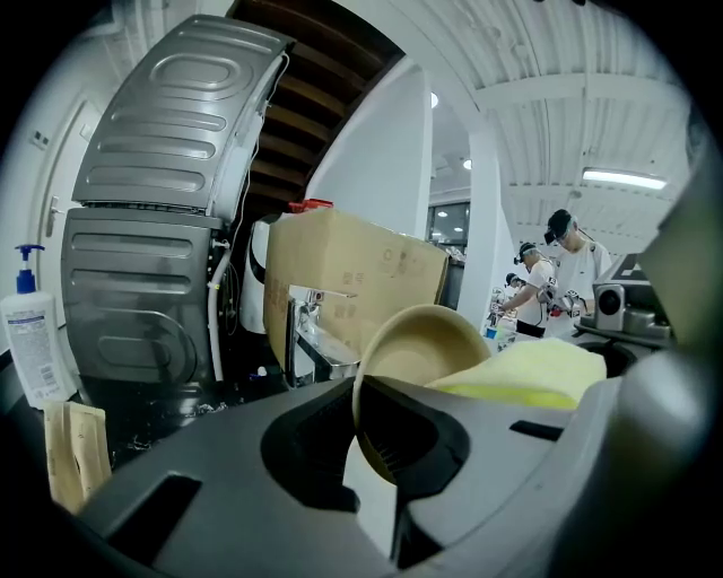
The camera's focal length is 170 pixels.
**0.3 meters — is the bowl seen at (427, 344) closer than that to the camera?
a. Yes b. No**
a

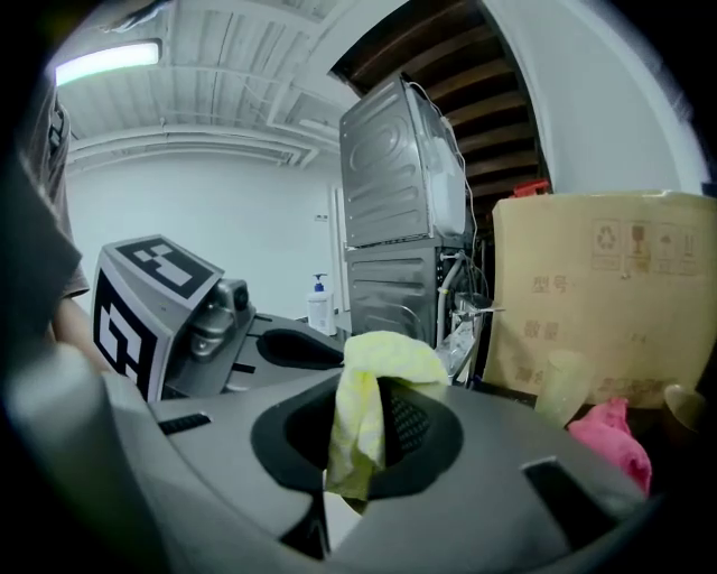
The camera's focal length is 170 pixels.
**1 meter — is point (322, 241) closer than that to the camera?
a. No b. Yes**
a

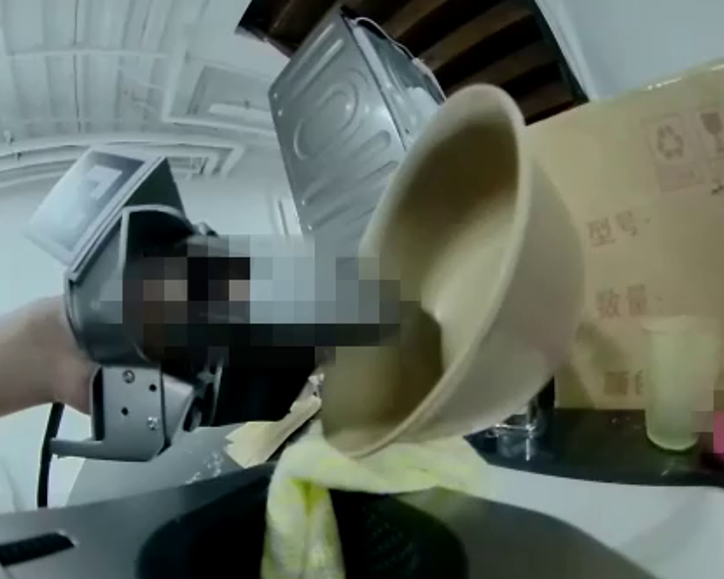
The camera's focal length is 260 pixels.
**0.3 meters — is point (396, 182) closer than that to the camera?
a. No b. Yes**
b

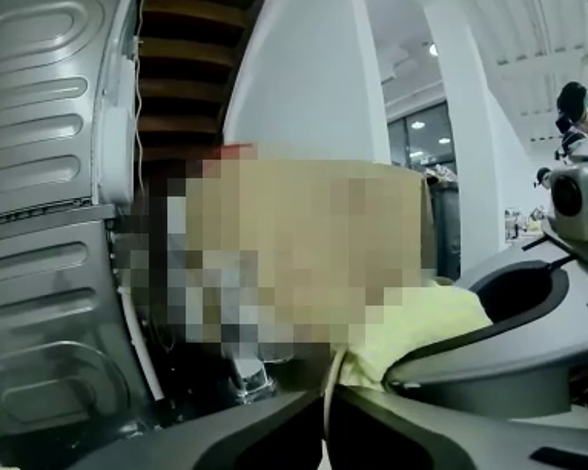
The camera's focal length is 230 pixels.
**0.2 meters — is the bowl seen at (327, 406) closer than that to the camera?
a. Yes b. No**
a

